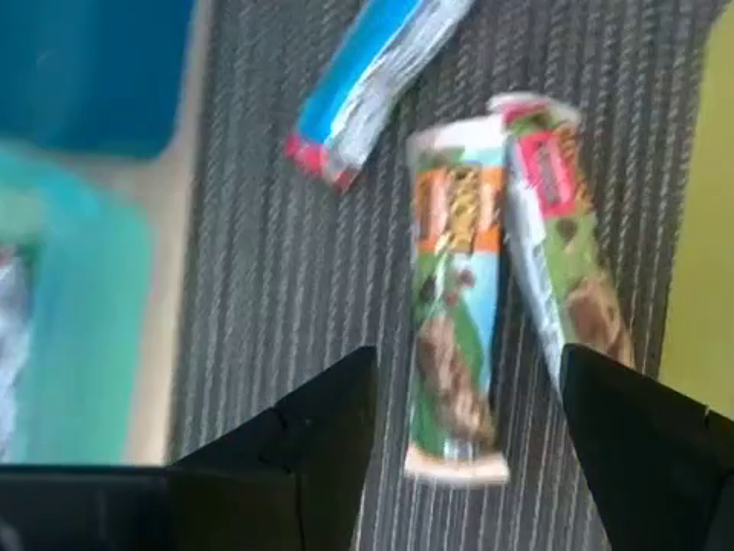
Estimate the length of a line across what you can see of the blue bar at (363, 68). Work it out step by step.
Actual span ≈ 2.8 cm
Edge pixels: (336, 50), (402, 94)
Apparent span = sqrt((402 - 336)^2 + (94 - 50)^2) = 79 px
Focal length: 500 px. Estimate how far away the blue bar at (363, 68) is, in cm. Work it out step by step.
Depth = focal length * actual span / apparent span = 500 * 2.8 / 79 = 17.7 cm
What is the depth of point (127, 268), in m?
0.205
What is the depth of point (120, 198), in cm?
20.5
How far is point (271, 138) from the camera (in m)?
0.203
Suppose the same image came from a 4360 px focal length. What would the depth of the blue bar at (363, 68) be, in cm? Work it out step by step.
Depth = focal length * actual span / apparent span = 4360 * 2.8 / 79 = 154.5 cm
